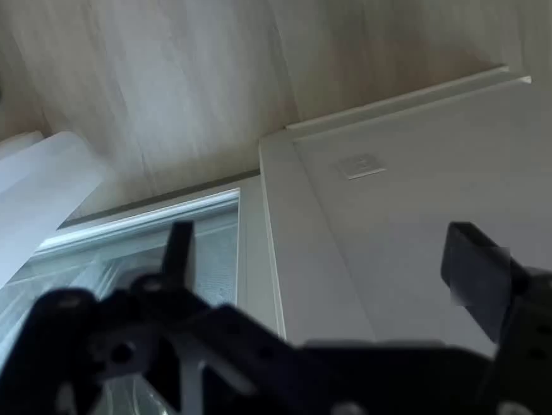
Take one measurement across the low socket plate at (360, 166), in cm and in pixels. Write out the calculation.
Real size ≈ 7.7 cm
Edges: (339, 172), (379, 160)
Apparent size = √((379 - 339)² + (172 - 160)²) = 42 px
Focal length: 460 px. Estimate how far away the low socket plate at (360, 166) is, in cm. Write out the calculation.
Distance from the camera = focal length · real size / apparent size = 460 · 7.7 / 42 = 84.3 cm
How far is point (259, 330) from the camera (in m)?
0.091
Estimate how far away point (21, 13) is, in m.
1.204
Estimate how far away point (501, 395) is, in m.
0.072
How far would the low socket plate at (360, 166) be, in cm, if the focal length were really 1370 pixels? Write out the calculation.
Distance from the camera = focal length · real size / apparent size = 1370 · 7.7 / 42 = 251.2 cm
